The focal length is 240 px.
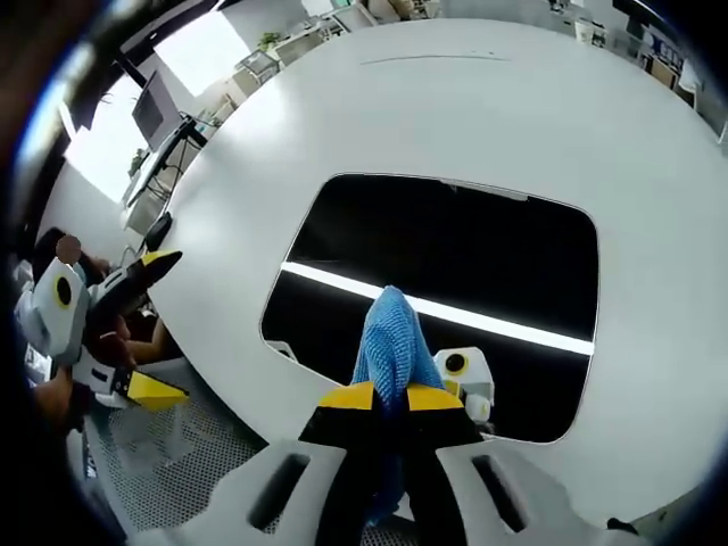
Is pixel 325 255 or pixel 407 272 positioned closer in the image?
pixel 407 272

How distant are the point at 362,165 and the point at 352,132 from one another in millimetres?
68

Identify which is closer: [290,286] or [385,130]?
[290,286]

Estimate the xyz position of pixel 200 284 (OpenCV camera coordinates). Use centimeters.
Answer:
(-21.1, 1.1, 23.1)

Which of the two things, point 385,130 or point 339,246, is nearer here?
point 339,246

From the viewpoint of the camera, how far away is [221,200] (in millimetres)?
283

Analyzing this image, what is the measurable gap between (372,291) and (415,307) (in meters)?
0.031

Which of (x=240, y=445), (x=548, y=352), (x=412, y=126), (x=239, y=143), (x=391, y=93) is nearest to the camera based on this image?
(x=548, y=352)

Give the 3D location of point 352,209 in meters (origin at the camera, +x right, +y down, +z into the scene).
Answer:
(-0.020, -0.053, 0.186)

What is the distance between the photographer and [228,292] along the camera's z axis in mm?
207

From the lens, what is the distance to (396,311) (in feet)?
0.355

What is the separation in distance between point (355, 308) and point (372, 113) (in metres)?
0.236

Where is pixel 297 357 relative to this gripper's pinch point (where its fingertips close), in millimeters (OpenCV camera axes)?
(-67, 3, 29)

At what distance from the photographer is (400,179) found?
183mm

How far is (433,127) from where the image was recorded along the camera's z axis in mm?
201

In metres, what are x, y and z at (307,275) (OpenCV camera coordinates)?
(-0.052, 0.000, 0.176)

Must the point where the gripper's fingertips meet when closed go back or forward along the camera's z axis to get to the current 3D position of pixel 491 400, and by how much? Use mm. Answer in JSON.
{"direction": "back", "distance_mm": 18}

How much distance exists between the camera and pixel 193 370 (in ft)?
0.623

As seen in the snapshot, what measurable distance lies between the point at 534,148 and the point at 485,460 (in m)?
0.231

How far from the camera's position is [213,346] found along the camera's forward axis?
191 mm

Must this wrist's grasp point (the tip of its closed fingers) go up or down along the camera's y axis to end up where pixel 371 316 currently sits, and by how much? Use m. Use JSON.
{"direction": "up", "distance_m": 0.036}

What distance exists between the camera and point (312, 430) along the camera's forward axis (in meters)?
0.065

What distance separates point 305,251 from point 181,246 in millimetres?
282

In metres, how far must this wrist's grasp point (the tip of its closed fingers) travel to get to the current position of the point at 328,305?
0.066

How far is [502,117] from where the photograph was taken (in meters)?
0.183

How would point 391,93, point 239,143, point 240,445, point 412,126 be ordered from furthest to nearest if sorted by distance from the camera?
point 239,143, point 391,93, point 412,126, point 240,445

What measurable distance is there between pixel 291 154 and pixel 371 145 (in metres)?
0.111
